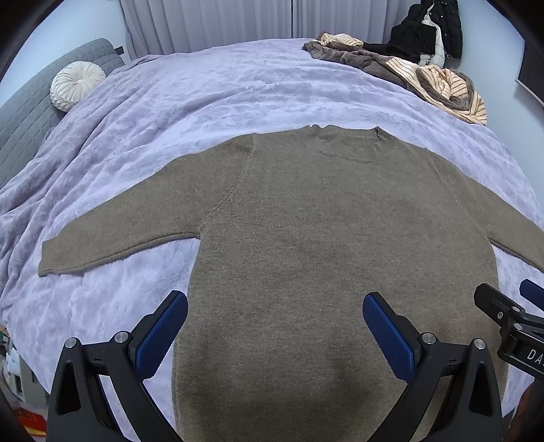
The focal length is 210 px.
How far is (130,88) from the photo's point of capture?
0.603 m

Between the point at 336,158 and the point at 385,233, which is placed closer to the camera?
the point at 385,233

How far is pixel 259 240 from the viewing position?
223mm

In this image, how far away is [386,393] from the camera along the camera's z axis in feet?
0.408

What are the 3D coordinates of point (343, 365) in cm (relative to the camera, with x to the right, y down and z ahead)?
(6.0, 11.5, 14.7)

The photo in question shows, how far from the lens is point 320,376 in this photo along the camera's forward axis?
145 mm

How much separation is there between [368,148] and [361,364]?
303 millimetres

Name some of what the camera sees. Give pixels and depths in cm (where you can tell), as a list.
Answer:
- grey headboard (27, 116)
- small olive-brown knit sweater (323, 231): 22.3 cm
- round white cushion (77, 85)
- fluffy lilac bedspread (204, 95): 42.1 cm

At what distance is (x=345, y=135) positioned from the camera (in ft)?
1.030

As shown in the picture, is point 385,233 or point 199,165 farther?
point 199,165

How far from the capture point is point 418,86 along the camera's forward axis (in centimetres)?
39.0

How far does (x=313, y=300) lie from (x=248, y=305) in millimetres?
61

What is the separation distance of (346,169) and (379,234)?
0.110 metres

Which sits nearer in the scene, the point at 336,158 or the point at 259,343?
the point at 259,343

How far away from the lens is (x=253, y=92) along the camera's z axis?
0.399 metres

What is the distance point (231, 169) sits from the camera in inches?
11.28

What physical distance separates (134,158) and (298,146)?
0.324 metres

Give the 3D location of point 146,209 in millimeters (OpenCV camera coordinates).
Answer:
(-180, -32, 257)
